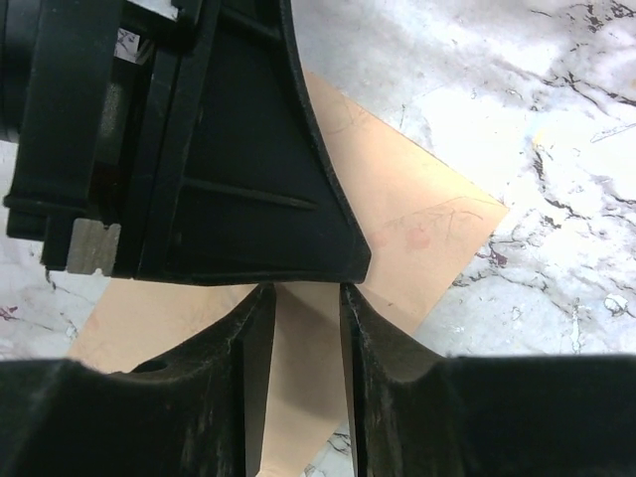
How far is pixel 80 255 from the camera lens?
6.3cm

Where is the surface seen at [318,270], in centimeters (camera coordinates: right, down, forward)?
(-0.1, 1.0, 12.7)

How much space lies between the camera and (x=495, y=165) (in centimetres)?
14.0

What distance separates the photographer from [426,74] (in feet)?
0.454

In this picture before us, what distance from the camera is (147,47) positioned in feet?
0.272

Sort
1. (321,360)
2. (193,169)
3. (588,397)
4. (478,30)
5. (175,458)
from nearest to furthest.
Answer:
(588,397) < (175,458) < (193,169) < (478,30) < (321,360)

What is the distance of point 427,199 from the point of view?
144 mm

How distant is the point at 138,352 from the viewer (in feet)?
0.547

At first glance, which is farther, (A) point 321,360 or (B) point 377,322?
(A) point 321,360

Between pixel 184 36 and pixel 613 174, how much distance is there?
0.145 m

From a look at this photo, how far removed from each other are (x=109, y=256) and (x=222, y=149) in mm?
41

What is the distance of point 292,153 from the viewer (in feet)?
0.363

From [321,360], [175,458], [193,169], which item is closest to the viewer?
[175,458]

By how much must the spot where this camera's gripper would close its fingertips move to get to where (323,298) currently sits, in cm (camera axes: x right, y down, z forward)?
(0.7, 0.3, 0.4)

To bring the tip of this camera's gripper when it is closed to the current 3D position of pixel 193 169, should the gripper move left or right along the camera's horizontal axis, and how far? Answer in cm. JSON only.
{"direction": "left", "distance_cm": 2.5}

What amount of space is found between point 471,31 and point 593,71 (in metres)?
0.044

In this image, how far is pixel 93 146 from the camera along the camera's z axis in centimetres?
6.4

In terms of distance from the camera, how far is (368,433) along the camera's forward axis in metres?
0.071

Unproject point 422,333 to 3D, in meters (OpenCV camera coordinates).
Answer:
(0.040, 0.036, 0.151)

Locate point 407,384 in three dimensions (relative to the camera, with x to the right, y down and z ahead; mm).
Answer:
(10, 16, 43)

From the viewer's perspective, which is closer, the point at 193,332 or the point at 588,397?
the point at 588,397

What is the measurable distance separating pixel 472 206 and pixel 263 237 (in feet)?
0.260

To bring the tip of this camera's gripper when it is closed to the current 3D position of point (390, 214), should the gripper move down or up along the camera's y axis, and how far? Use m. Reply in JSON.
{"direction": "up", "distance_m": 0.030}

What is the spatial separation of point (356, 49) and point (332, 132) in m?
0.031

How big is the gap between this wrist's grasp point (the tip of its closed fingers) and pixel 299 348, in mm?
25

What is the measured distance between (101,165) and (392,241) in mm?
99
